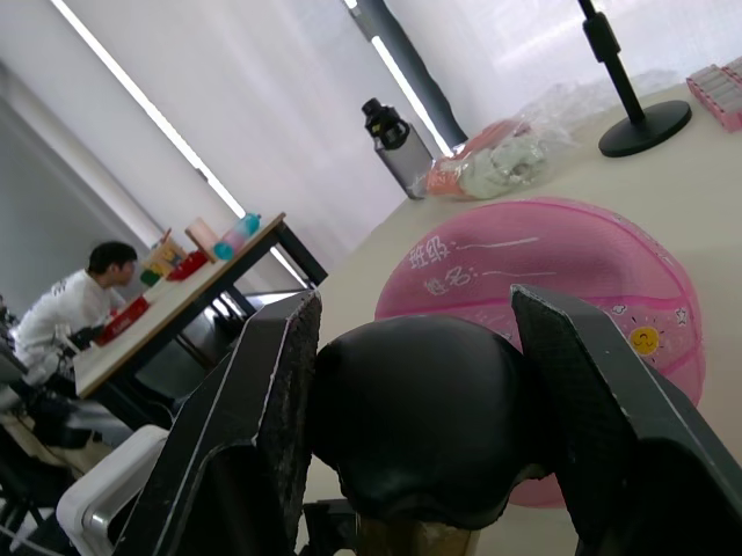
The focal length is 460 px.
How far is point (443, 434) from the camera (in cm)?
6.7
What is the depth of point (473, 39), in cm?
83.5
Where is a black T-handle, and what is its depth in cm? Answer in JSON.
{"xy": [424, 424], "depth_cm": 6.8}
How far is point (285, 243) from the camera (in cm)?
155.1
